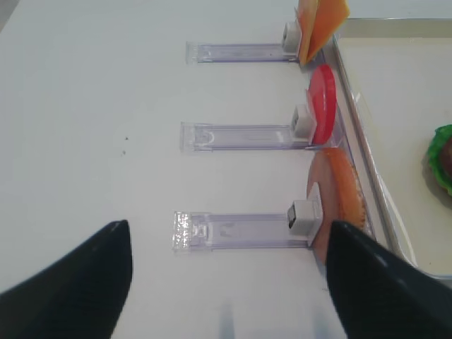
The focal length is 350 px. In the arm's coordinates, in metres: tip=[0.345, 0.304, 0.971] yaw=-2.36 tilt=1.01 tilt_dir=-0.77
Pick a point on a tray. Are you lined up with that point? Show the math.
Tray: at (396, 70)
Going straight down, the gripper lands at: (235, 333)
Error right in the picture ~ 0.222 m
Error up in the picture ~ 0.313 m
Picture right, in the arm's axes = (cos(yaw), sin(yaw)) = (cos(-2.36), sin(-2.36)) = (-0.710, -0.704)
Picture up, in the arm's axes = (-sin(yaw), cos(yaw)) = (0.704, -0.710)
Move = error right * picture right + error up * picture up = 0.222 * (-0.710, -0.704) + 0.313 * (0.704, -0.710) = (0.063, -0.379) m
New position = tip + move = (0.345, 0.304) + (0.063, -0.379) = (0.408, -0.075) m
Length of the move = sqrt(0.063**2 + (-0.379)**2) = 0.384 m
Lined up (within 0.02 m)? 0.384 >= 0.02, so no
